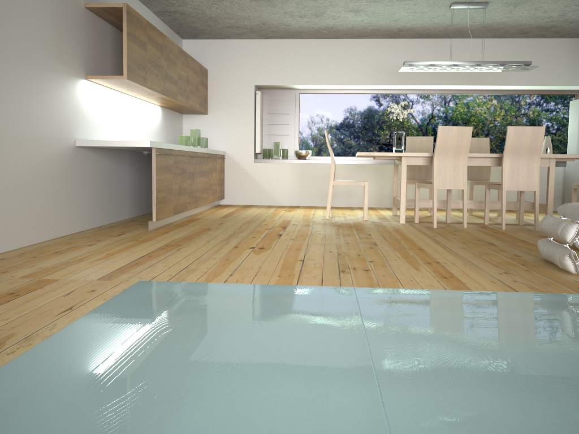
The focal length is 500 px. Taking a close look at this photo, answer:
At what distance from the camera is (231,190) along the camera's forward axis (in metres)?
7.56

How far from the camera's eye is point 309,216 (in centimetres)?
603

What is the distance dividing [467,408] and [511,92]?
7256mm

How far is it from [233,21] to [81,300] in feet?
16.6

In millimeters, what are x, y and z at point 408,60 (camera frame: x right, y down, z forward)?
(1719, -2050, 7241)

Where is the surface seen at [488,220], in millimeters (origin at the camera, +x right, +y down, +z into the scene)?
(2134, 201, 5382)

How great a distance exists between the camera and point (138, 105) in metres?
5.73

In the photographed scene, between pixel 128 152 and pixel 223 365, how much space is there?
172 inches

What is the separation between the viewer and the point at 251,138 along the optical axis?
7.48 m

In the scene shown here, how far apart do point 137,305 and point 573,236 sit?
237 centimetres

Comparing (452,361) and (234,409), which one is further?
(452,361)

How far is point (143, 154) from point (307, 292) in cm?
407

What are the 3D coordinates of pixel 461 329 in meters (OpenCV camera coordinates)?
(0.65, 0.48, 1.89)

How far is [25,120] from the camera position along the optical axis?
3.58 m

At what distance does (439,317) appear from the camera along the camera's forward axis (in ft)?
6.69

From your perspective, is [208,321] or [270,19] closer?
[208,321]

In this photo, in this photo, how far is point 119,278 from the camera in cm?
265

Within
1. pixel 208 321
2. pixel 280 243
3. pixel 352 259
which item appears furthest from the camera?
pixel 280 243

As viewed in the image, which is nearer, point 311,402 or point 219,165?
point 311,402

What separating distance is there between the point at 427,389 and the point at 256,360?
52 cm

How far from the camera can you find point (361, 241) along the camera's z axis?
4087mm

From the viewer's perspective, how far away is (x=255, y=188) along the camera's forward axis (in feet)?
24.7

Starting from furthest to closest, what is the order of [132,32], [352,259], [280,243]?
[132,32], [280,243], [352,259]
